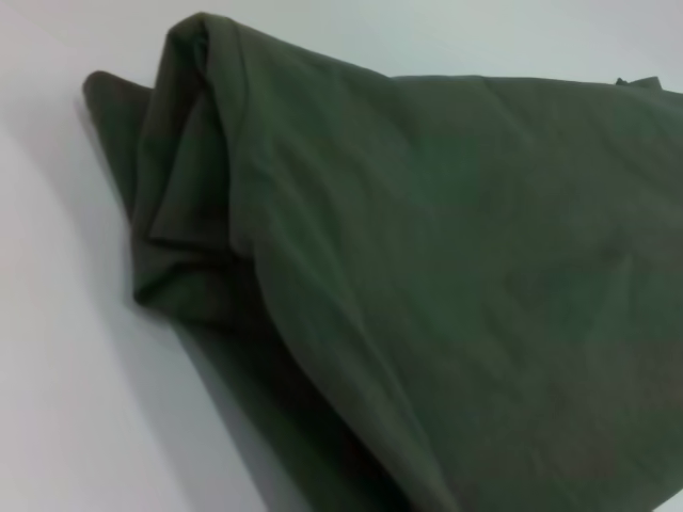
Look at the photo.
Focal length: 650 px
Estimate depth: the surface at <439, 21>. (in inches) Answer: The depth is 19.4 inches.
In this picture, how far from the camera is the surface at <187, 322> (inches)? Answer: About 9.7 inches.
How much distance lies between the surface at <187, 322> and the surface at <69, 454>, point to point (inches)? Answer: Estimated: 2.5 inches.
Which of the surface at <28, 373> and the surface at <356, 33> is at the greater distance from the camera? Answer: The surface at <356, 33> is the farther one.
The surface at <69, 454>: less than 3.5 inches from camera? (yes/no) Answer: no
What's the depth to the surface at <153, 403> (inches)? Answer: I'd estimate 8.7 inches.
